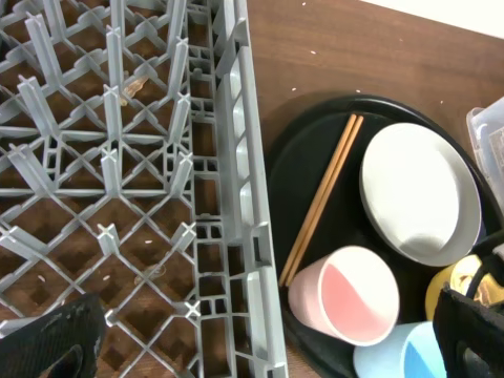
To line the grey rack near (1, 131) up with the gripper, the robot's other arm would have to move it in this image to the right.
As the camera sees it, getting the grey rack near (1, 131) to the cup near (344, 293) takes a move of 295 mm to the right, 143 mm down and 25 mm forward.
